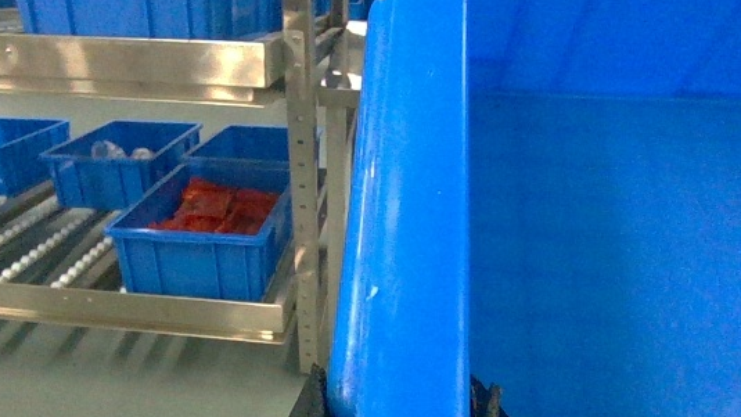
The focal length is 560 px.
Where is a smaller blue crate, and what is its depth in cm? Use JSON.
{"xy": [105, 184], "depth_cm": 168.2}
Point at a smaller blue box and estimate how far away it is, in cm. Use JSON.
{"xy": [7, 147], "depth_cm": 177.0}
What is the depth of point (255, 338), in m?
1.219
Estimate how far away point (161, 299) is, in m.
1.210
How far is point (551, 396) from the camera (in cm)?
23.3
